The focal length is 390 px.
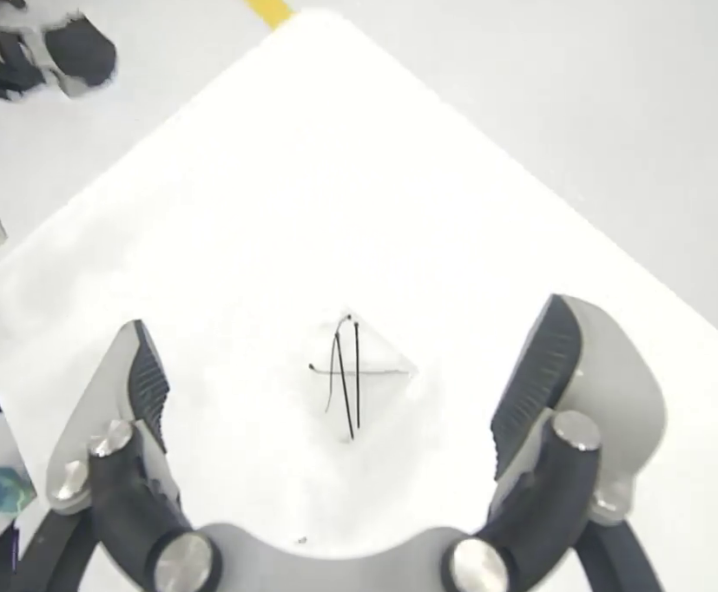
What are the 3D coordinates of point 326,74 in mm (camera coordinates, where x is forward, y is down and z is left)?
(459, -265, 42)

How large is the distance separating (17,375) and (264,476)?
31.3cm

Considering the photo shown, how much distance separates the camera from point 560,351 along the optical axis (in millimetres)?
92

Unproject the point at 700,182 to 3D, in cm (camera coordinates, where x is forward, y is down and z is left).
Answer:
(100.4, -27.5, -82.4)

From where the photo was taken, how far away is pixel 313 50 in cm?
47.0

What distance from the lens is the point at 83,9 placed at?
153.0 cm

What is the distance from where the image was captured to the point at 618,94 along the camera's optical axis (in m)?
1.091

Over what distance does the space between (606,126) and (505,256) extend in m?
0.966

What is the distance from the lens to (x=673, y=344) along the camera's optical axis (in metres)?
0.337

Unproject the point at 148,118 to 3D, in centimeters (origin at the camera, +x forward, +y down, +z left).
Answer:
(136.7, -65.1, 78.0)

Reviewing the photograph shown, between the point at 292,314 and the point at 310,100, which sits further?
the point at 310,100

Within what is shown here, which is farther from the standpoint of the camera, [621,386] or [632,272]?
[632,272]

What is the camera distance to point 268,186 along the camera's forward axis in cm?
43.1

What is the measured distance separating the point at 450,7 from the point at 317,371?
4.443ft

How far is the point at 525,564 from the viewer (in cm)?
6.2

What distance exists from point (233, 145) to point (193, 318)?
8.29 inches

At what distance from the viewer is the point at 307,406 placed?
14.43 inches

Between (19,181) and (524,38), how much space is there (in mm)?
1814

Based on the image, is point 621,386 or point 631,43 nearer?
point 621,386

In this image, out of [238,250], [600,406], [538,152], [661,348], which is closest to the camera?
[600,406]

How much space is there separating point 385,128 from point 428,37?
3.403 ft

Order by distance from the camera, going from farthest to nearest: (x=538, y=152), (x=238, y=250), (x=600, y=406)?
(x=538, y=152) > (x=238, y=250) > (x=600, y=406)

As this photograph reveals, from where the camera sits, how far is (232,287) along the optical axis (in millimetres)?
406
